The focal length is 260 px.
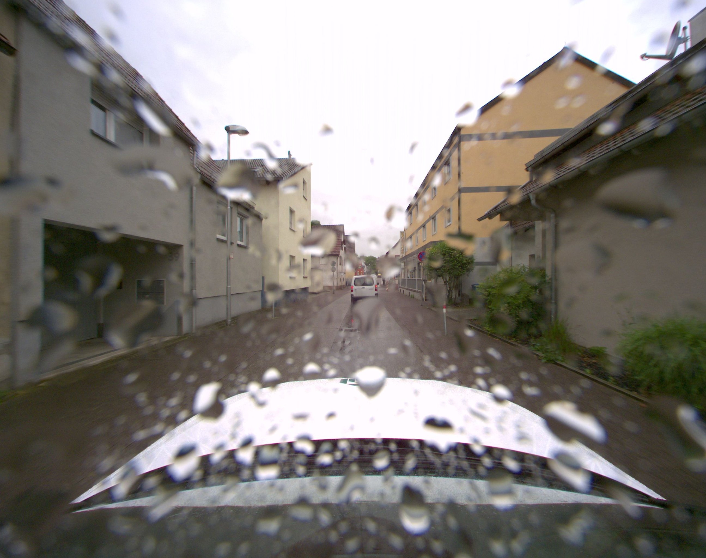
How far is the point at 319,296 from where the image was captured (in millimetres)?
23793

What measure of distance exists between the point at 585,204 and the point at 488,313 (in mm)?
2986

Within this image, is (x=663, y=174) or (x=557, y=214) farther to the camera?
(x=557, y=214)

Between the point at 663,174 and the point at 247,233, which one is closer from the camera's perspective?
the point at 663,174

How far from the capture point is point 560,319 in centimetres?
609

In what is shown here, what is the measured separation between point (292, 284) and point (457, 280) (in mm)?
9487

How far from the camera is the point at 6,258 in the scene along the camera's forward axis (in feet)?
11.5

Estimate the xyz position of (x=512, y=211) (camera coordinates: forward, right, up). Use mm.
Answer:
(8023, 4701, 1964)

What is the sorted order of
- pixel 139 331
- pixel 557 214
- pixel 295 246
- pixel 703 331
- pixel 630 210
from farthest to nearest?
pixel 295 246
pixel 139 331
pixel 557 214
pixel 630 210
pixel 703 331

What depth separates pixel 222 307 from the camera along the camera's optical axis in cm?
903

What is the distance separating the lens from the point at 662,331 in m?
3.28

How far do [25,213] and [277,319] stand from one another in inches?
260

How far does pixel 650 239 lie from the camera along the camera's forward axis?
13.7 feet

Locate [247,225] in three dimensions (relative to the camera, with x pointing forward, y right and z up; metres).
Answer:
(11.20, -4.69, 2.17)

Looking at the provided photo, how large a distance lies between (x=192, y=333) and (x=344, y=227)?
35746 mm

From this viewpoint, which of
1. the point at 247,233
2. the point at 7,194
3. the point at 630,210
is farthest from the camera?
the point at 247,233

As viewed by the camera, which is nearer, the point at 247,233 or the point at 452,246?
the point at 247,233

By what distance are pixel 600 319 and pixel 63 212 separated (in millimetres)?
9435

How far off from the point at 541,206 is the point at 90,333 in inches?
475

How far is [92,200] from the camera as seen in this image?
4.54 metres

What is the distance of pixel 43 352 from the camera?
3.87 m

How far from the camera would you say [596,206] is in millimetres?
5133

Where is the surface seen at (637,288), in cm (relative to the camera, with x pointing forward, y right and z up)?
(437, 463, -18)
